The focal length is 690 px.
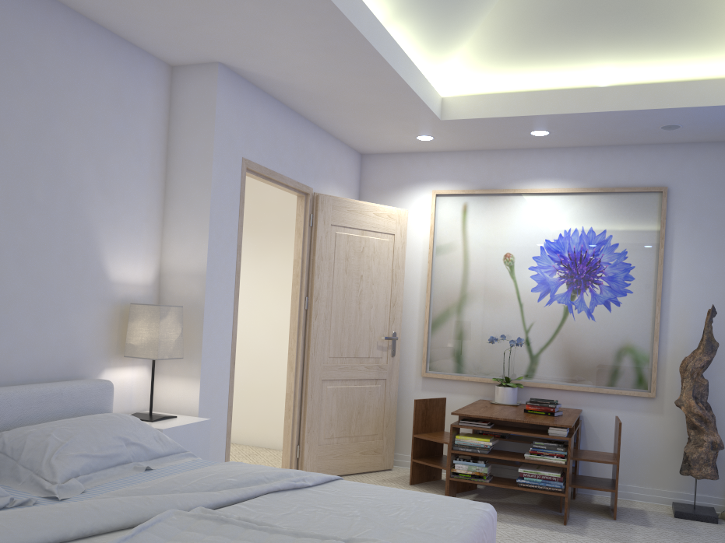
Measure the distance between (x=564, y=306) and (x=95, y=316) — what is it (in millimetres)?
3241

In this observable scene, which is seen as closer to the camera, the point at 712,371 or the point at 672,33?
the point at 672,33

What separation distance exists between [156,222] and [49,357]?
99cm

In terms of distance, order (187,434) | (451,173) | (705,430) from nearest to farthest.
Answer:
(187,434) → (705,430) → (451,173)

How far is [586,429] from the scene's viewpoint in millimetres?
4907

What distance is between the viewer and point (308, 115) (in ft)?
15.4

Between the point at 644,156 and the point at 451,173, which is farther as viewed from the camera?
the point at 451,173

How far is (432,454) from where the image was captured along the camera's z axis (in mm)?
4973

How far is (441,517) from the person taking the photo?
2.31m

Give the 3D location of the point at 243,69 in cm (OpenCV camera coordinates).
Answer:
(-66, -111, 387)

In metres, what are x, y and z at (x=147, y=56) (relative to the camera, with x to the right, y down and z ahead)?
(-1.13, -1.13, 3.68)

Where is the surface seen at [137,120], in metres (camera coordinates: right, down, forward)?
(-1.17, -0.78, 3.61)

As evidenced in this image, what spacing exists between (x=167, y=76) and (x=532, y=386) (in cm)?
324

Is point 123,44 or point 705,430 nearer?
point 123,44

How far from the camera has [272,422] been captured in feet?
19.1

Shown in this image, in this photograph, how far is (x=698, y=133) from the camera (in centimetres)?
459

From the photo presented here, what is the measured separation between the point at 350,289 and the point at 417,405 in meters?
0.96

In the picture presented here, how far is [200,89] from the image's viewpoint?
380 centimetres

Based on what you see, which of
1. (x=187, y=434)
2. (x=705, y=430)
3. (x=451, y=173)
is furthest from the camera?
(x=451, y=173)

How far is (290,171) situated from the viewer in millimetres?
4571

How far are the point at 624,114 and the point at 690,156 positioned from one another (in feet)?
2.83

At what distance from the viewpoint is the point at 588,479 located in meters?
4.50

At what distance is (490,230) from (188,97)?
2.49 metres
